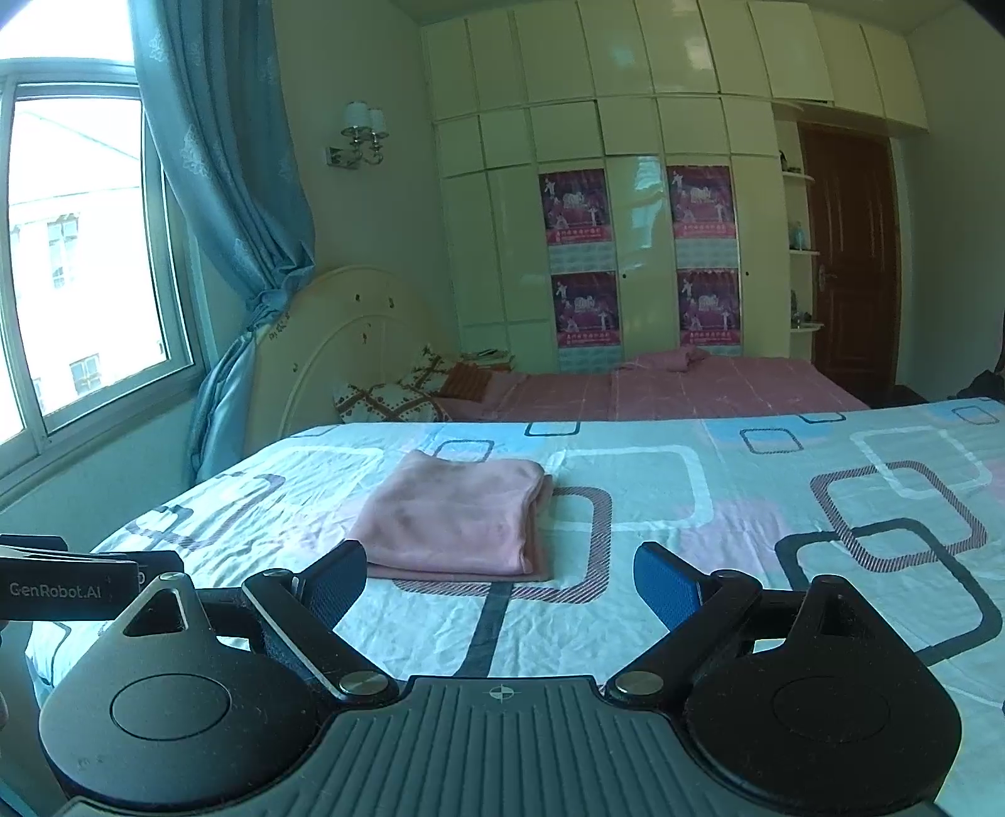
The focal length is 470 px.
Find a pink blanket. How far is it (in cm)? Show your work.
Location: (441, 520)
Endpoints: (360, 513), (536, 519)
Apparent span = sqrt((536 - 360)^2 + (519 - 513)^2) = 176 px
Physical span: about 22.1 cm
Depth = focal length * physical span / apparent span = 470 * 22.1 / 176 = 59.0 cm
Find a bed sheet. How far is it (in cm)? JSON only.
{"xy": [891, 500], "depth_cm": 49.7}
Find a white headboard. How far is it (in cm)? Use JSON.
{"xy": [361, 327], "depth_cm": 172.4}
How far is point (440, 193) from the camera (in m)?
2.578
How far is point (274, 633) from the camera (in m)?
0.067
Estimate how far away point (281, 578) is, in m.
0.087
